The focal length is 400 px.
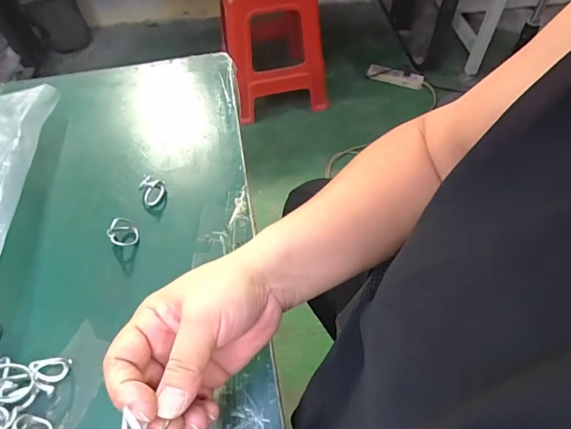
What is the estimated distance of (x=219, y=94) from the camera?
1.557 ft

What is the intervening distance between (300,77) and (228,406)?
1361 millimetres

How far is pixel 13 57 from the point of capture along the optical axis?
5.257 ft

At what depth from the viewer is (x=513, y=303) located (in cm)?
15.9

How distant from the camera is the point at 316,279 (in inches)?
11.03

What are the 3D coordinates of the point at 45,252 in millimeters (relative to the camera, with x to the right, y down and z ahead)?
(-214, 34, 355)

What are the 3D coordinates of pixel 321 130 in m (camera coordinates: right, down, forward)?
(0.135, -0.313, 1.481)

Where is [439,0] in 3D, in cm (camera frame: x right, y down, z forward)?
(94.4, -131.4, 243.8)

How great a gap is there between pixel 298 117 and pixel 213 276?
1373 millimetres

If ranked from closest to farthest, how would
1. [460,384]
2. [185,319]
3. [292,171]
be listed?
[460,384] < [185,319] < [292,171]

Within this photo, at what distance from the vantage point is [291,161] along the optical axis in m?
1.422

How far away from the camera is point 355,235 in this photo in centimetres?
29.1

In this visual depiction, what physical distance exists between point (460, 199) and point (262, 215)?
1.100 metres

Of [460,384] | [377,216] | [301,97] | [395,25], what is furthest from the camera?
[395,25]

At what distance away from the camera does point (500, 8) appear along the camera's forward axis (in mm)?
1666

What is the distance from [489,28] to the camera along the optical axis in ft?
5.552

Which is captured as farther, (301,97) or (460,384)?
(301,97)

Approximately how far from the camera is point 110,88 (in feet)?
1.615

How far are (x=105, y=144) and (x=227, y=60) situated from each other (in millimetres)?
184

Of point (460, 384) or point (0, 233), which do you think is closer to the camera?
point (460, 384)

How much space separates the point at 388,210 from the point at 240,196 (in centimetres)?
15.2

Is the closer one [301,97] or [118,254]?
[118,254]

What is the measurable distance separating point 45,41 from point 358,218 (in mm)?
1954
